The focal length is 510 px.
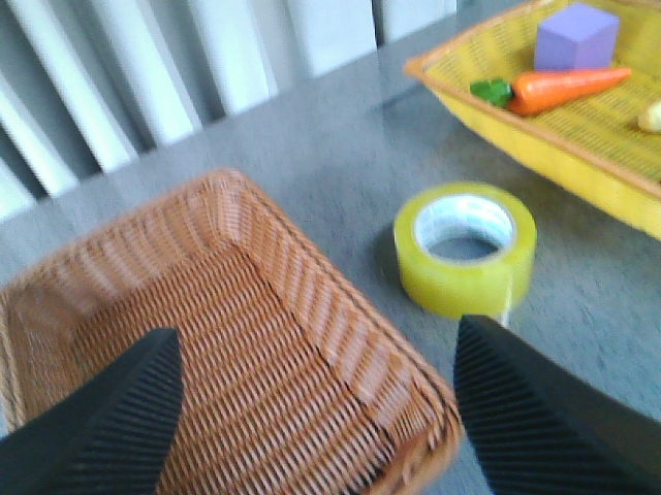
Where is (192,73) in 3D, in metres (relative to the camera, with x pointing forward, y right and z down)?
(0.657, -0.179, -0.195)

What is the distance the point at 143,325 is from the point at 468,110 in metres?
0.375

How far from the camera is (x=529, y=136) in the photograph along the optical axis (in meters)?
0.452

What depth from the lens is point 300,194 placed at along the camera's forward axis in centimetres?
55.5

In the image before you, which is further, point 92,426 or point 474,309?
point 474,309

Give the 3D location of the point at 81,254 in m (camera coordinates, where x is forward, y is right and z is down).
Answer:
(0.451, -0.221, 0.026)

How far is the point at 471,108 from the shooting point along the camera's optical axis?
0.508m

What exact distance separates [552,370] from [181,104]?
0.637 meters

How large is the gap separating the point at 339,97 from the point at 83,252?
38.4cm

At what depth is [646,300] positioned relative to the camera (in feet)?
1.255

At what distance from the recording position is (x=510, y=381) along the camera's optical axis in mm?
89

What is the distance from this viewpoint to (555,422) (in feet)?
0.249

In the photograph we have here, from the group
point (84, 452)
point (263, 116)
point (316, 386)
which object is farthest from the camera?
point (263, 116)

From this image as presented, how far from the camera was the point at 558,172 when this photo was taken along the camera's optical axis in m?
0.458

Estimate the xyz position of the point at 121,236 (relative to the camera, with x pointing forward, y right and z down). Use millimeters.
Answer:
(463, -190, 11)

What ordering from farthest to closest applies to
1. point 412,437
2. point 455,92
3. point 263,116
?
1. point 263,116
2. point 455,92
3. point 412,437

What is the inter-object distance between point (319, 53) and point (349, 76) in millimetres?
53

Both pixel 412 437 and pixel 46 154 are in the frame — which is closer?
pixel 412 437

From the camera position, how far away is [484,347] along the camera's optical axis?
0.099 meters

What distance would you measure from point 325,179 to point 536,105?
24.3cm

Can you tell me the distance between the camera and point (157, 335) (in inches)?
4.23

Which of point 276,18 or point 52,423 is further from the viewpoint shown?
point 276,18

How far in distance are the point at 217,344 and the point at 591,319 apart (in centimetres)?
29.0
